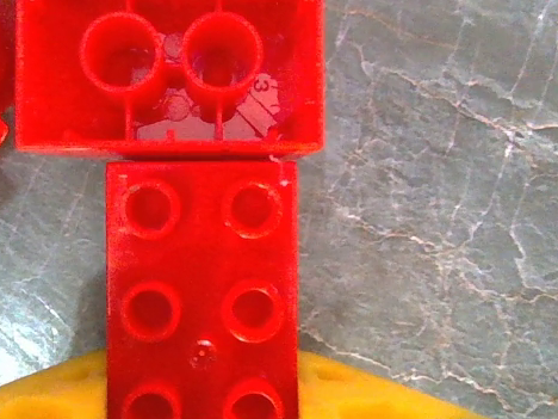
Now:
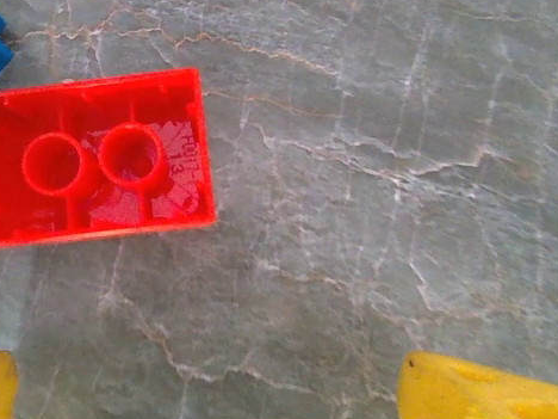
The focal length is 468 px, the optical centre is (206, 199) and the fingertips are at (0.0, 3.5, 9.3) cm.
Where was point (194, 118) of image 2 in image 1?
[309, 16]
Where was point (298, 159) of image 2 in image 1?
[399, 92]
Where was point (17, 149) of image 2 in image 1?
[72, 30]
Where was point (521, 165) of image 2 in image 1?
out of view
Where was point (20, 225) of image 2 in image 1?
[67, 126]
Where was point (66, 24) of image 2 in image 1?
out of view
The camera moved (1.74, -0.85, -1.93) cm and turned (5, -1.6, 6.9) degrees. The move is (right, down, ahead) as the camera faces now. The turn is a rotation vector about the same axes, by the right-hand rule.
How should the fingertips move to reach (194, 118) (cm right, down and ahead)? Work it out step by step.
Match in image 1: (309, 16)
Lens distortion: small
Corrected for the turn = (309, 16) rotated by (-5, 1.6, -6.9) degrees = (300, 49)
Parallax in x = 300 − 194 = 106 px
Pixels from centre = 300 − 206 = 94 px
Depth = (focal length × move right − pixels from centre × move ahead) / parallax = (468 × 1.74 − 94 × (-1.93)) / 106 = (814.32 − (-181.42)) / 106 = 995.74 / 106 = 9.4 cm
Right of the camera = (x − centre x) × depth / focal length = (194 − 206) × 9.4 / 468 = -0.2 cm
Down from the camera = (y − centre y) × depth / focal length = (118 − 199) × 9.4 / 468 = -1.6 cm
From the fingertips = (right, down, depth) − fingertips = (-0.2, -1.6, 9.4) − (0.0, 3.5, 9.3) = (-0.2, -5.1, 0.1) cm
Would closing now pinch that exact spot? no
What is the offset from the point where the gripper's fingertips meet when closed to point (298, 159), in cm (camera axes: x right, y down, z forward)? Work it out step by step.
Match in image 1: (399, 92)
Lens distortion: small
Corrected for the turn = (399, 92) rotated by (-5, 1.6, -6.9) degrees = (399, 110)
Parallax in x = 399 − 298 = 101 px
Pixels from centre = 399 − 206 = 193 px
Depth = (focal length × move right − pixels from centre × move ahead) / parallax = (468 × 1.74 − 193 × (-1.93)) / 101 = (814.32 − (-372.49)) / 101 = 1186.81 / 101 = 11.8 cm
Right of the camera = (x − centre x) × depth / focal length = (298 − 206) × 11.8 / 468 = 2.3 cm
Down from the camera = (y − centre y) × depth / focal length = (159 − 199) × 11.8 / 468 = -1.0 cm
From the fingertips = (right, down, depth) − fingertips = (2.3, -1.0, 11.8) − (0.0, 3.5, 9.3) = (2.3, -4.5, 2.5) cm
Would closing now pinch that exact spot? no
